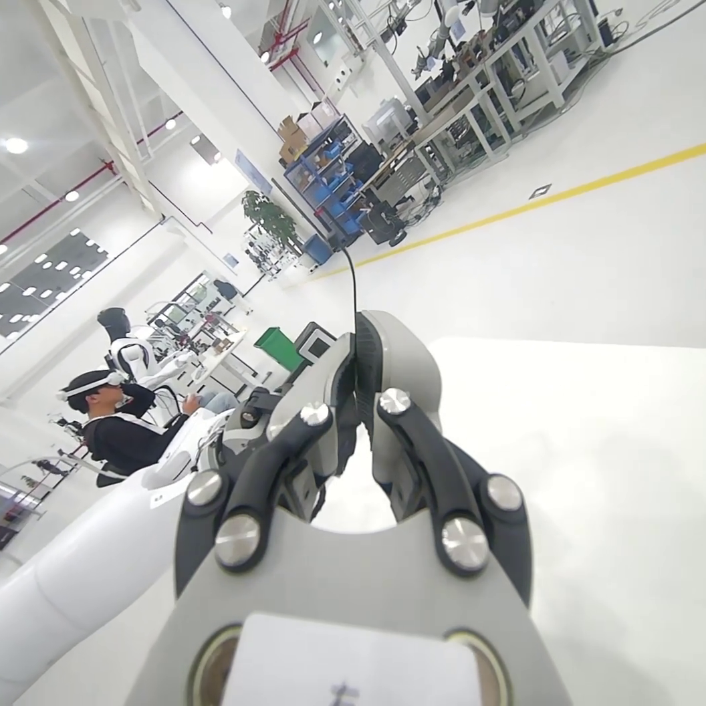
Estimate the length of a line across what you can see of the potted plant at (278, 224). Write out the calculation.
Real size ~ 125.1 cm
Opposite edges: (243, 196), (298, 240)
Size in pixels = sqrt((298 - 243)**2 + (240 - 196)**2) = 70 px
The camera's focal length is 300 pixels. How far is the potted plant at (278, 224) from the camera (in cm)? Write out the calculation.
Depth = focal length * real size / size in pixels = 300 * 125.1 / 70 = 536.1 cm
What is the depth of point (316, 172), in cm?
451.9
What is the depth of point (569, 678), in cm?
20.2
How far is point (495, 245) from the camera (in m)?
2.096
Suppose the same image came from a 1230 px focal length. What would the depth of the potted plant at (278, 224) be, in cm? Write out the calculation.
Depth = focal length * real size / size in pixels = 1230 * 125.1 / 70 = 2198.2 cm
